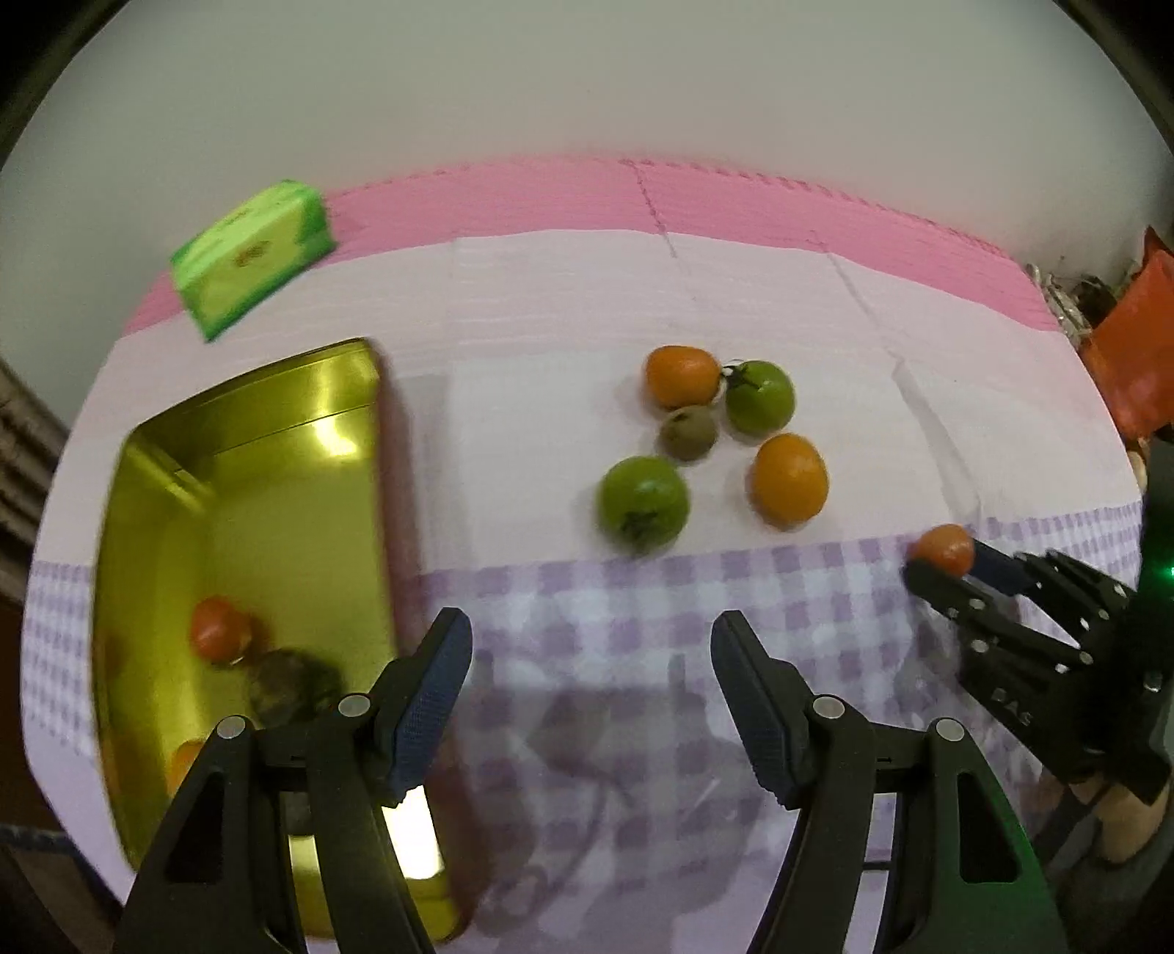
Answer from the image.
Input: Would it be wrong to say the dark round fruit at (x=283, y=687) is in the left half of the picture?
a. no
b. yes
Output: a. no
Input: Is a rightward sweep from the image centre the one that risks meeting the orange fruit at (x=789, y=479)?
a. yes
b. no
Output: a. yes
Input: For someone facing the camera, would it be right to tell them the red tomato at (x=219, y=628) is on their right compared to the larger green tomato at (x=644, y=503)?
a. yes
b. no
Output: a. yes
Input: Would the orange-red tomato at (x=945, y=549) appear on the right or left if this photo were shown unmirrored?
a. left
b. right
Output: b. right
